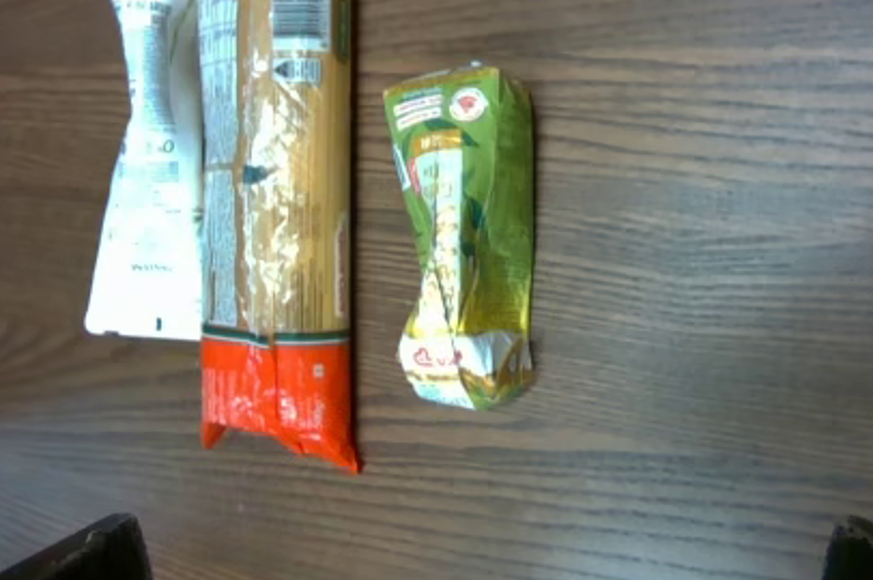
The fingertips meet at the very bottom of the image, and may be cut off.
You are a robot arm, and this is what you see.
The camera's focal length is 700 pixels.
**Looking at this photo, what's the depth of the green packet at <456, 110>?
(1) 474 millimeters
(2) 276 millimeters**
2

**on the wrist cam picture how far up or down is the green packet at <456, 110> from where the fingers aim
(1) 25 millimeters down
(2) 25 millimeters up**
2

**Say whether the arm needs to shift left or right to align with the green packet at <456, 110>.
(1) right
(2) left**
2

